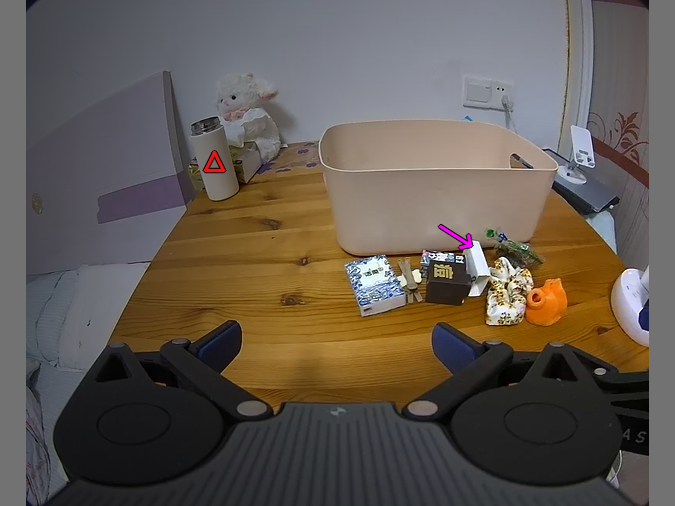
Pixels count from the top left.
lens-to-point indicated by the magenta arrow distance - 31.6 centimetres
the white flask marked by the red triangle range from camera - 48.2 centimetres
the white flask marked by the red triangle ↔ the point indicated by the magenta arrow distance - 44.6 centimetres
